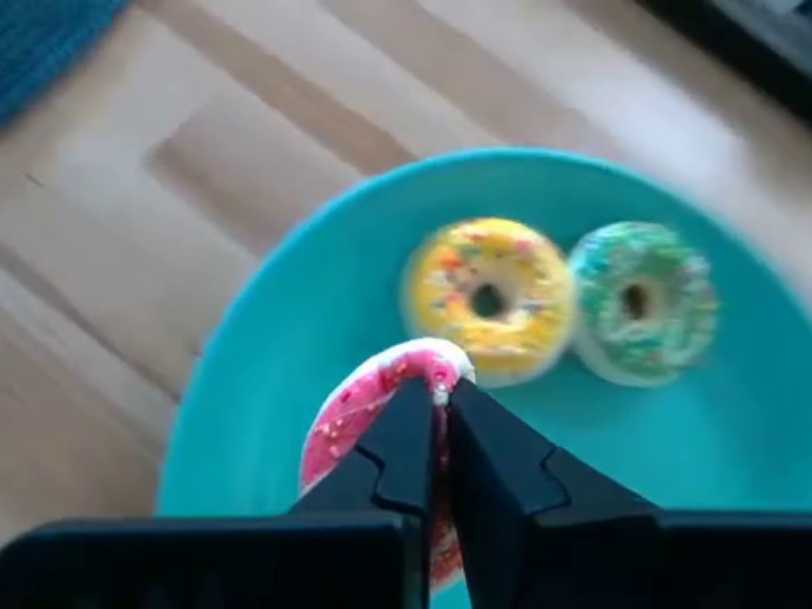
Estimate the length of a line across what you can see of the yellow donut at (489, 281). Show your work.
True span ~ 4.7 cm
Opposite edges: (423, 244), (563, 348)
Span in the image = sqrt((563 - 423)**2 + (348 - 244)**2) = 174 px
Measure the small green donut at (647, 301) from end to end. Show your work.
True span ~ 4.7 cm
Opposite edges: (642, 223), (648, 385)
Span in the image = sqrt((648 - 642)**2 + (385 - 223)**2) = 162 px
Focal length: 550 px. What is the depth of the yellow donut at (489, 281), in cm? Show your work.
Distance = focal length * true span / span in the image = 550 * 4.7 / 174 = 14.9 cm
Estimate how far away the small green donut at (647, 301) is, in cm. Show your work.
Distance = focal length * true span / span in the image = 550 * 4.7 / 162 = 16.0 cm
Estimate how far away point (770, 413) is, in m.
0.17
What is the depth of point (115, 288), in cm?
15.2
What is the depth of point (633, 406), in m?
0.17
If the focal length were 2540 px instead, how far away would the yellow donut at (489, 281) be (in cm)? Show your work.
Distance = focal length * true span / span in the image = 2540 * 4.7 / 174 = 68.6 cm
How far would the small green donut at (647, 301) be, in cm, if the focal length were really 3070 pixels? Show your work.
Distance = focal length * true span / span in the image = 3070 * 4.7 / 162 = 89.1 cm
